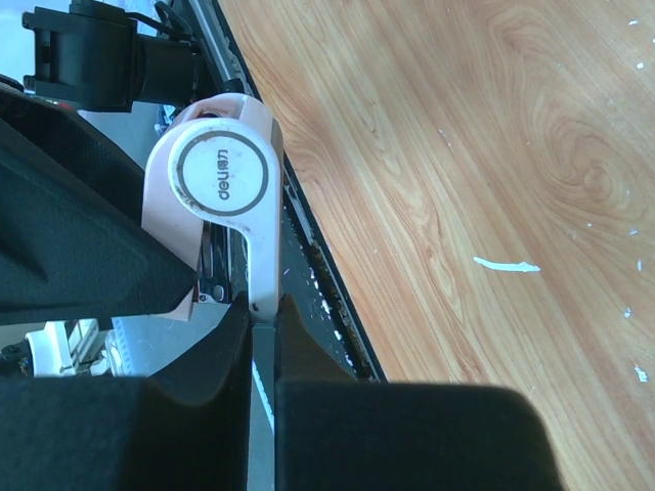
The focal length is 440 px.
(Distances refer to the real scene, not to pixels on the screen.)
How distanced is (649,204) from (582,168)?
29 millimetres

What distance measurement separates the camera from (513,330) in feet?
0.780

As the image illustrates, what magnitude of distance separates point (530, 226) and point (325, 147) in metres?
0.154

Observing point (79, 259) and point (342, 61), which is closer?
point (79, 259)

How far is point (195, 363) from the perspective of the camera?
83 millimetres

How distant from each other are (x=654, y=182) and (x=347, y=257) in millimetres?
178

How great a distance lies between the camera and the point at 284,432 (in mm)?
31

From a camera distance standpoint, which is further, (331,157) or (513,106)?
(331,157)

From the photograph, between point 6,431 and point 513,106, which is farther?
point 513,106

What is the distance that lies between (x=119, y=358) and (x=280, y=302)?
0.724 metres

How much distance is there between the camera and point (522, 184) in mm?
228

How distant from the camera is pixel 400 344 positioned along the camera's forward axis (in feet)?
0.954

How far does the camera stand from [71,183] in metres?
0.097

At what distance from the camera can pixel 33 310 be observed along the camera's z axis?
10.1 cm

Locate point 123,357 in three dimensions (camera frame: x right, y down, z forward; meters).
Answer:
(-0.347, 0.190, 0.716)

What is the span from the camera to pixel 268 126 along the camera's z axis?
11.0 centimetres

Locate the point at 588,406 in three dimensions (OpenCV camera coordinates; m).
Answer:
(0.120, 0.075, 0.215)

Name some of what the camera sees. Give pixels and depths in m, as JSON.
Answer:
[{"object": "stapler", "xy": [224, 205], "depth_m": 0.108}, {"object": "white disc", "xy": [221, 176], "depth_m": 0.105}]
